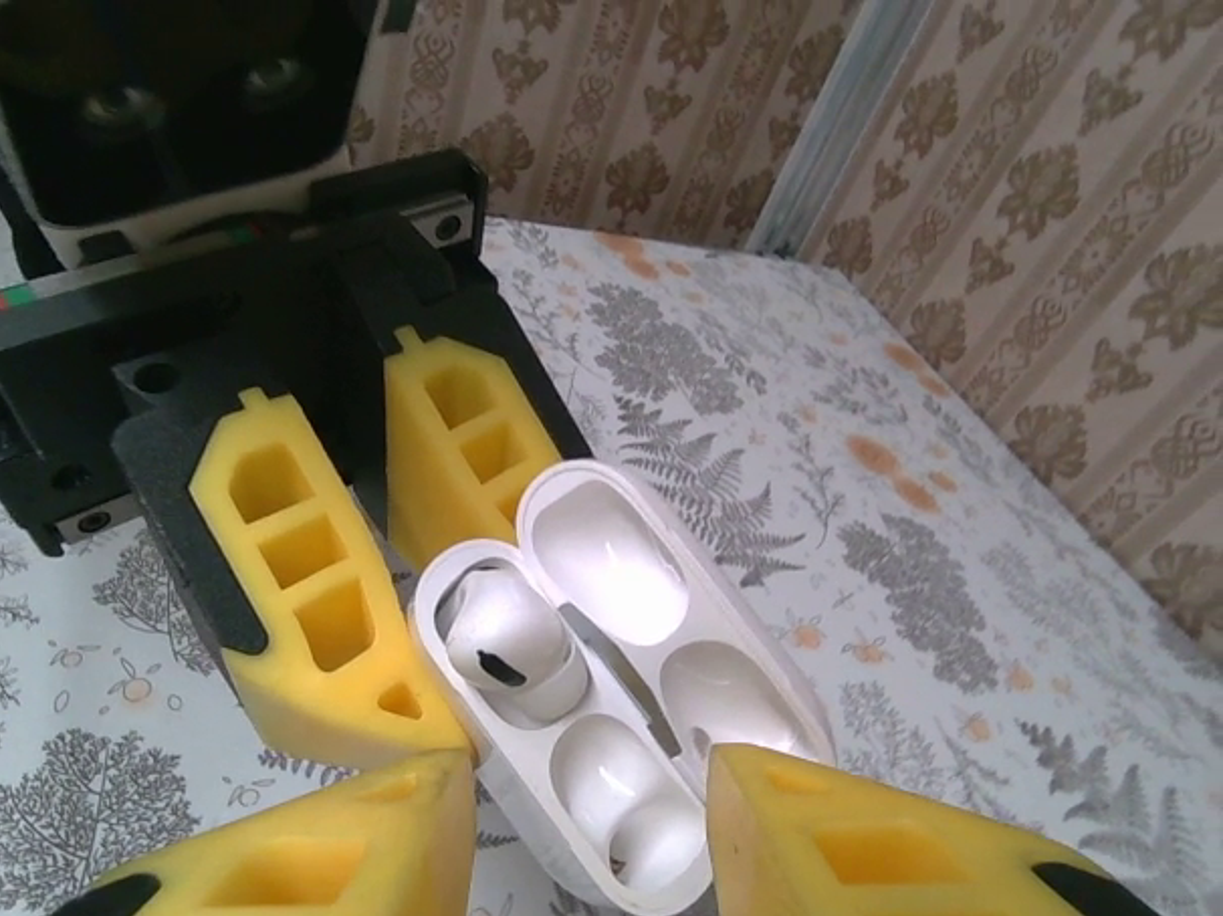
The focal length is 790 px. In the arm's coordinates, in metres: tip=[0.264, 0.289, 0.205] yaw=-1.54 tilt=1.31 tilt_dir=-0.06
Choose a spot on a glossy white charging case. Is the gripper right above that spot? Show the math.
Glossy white charging case: at (729, 707)
Spot straight below the gripper: (549, 848)
Offset right in the image ≈ 0.020 m
Offset up in the image ≈ 0.014 m
Image right, in the arm's axes = (cos(yaw), sin(yaw)) = (cos(-1.54), sin(-1.54)) = (0.031, -1.000)
Image up, in the arm's axes = (-sin(yaw), cos(yaw)) = (1.000, 0.031)
Move = offset right × image right + offset up × image up = 0.020 × (0.031, -1.000) + 0.014 × (1.000, 0.031) = (0.015, -0.020) m
Goal = tip + move = (0.264, 0.289) + (0.015, -0.020) = (0.279, 0.269) m
Length of the move = √(0.015² + (-0.020)²) = 0.025 m
Lined up (within 0.02 m)? 0.025 ≥ 0.02, so no
